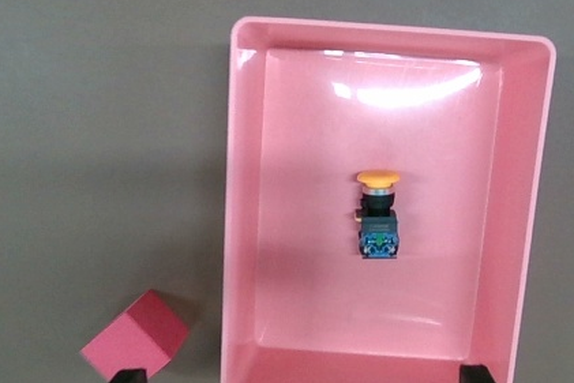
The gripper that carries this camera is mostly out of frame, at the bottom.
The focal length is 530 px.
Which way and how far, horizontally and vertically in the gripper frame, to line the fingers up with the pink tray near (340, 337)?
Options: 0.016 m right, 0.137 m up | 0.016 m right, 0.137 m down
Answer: 0.016 m right, 0.137 m down
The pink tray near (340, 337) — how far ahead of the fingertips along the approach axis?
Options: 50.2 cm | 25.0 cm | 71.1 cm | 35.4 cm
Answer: 35.4 cm
